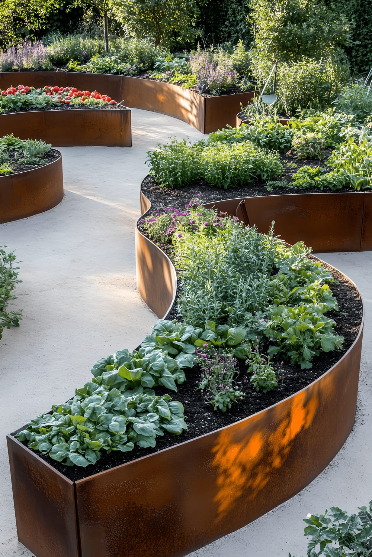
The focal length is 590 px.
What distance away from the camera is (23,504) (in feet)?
8.90

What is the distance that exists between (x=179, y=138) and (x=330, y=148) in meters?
3.76

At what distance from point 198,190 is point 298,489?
13.2 feet

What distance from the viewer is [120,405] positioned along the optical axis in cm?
274

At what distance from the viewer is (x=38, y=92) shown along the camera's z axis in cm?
1075

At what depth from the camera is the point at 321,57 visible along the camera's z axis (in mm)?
9977

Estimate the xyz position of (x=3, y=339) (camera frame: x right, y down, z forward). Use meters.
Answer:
(-1.44, 0.48, 4.69)

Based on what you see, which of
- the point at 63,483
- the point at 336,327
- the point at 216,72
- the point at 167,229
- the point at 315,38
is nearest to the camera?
the point at 63,483

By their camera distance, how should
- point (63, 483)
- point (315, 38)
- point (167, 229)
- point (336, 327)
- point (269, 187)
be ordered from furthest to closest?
1. point (315, 38)
2. point (269, 187)
3. point (167, 229)
4. point (336, 327)
5. point (63, 483)

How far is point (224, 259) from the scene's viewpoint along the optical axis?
4.21 m

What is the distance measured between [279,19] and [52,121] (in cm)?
409

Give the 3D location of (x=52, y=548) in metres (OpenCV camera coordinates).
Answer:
(-0.59, 1.19, 2.62)

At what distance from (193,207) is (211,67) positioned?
6446mm

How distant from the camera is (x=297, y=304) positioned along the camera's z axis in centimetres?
389

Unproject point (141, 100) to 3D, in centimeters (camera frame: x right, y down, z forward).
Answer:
(-96, -389, 1297)

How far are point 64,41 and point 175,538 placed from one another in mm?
14110

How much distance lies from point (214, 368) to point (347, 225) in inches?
142

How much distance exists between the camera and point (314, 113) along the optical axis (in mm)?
8828

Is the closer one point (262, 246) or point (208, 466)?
point (208, 466)

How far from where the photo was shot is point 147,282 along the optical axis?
522 cm

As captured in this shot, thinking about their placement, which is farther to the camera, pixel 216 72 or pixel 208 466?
pixel 216 72

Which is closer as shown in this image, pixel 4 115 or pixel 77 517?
pixel 77 517

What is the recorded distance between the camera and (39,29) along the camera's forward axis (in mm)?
16219
